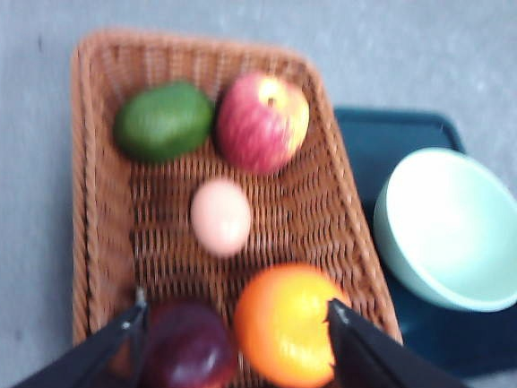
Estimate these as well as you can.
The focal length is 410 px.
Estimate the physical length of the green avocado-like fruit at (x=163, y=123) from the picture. 7.7 cm
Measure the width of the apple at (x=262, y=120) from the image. 6.7 cm
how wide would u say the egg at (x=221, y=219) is 4.3 cm
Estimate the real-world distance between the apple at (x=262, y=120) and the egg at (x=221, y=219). 7.7 cm
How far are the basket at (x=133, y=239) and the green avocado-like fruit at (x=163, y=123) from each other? 8.7 cm
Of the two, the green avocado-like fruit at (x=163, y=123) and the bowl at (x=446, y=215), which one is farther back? The bowl
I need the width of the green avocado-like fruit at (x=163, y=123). 5.0 cm
